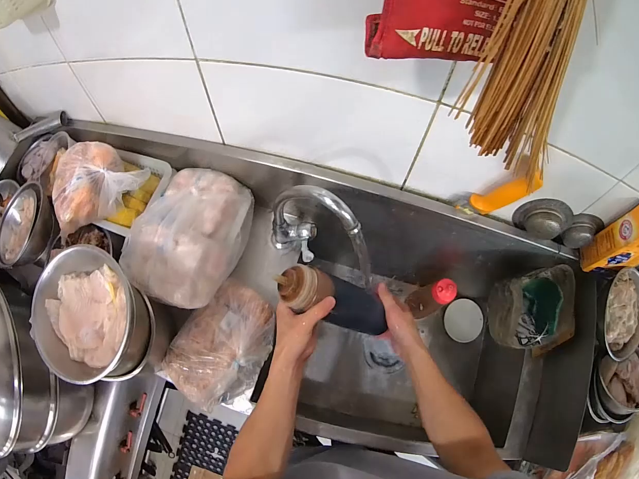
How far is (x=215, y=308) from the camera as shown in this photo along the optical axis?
1.615 feet

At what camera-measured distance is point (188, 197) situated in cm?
48.1

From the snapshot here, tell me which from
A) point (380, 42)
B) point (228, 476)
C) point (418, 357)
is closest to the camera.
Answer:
point (380, 42)

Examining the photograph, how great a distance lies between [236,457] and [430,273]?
0.56 m

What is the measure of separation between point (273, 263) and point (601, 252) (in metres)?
0.60

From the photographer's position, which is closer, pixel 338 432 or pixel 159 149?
pixel 338 432

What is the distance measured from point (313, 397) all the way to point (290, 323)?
0.34 m

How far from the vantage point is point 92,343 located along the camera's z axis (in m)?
0.31

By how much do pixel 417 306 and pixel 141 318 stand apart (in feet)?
1.79

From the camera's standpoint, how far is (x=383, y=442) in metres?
0.46

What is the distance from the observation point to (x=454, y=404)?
398mm

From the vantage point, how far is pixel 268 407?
401 mm

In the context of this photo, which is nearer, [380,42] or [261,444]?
[380,42]

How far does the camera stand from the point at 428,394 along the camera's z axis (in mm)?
429

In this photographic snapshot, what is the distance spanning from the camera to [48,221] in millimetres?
463

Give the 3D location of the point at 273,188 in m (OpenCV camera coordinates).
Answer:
(-0.083, -0.093, 0.570)

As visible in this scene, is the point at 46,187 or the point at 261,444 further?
the point at 46,187

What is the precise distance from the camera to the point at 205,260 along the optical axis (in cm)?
45.3

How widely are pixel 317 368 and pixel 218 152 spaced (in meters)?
0.51

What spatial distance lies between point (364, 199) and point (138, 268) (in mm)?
368

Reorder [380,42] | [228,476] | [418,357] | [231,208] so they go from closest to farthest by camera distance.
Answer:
[380,42] → [228,476] → [418,357] → [231,208]

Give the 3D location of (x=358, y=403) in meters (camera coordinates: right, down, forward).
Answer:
(0.094, 0.384, 0.670)

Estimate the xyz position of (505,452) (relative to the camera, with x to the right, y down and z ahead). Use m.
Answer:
(0.366, 0.418, 0.436)
